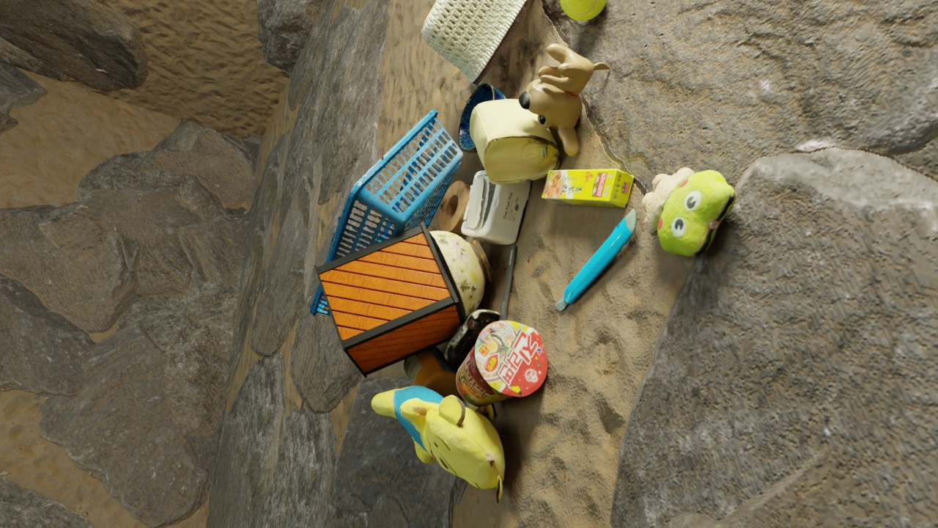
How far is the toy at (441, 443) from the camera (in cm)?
90.9
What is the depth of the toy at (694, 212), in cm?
68.6
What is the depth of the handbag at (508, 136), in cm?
96.2
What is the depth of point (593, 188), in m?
0.838
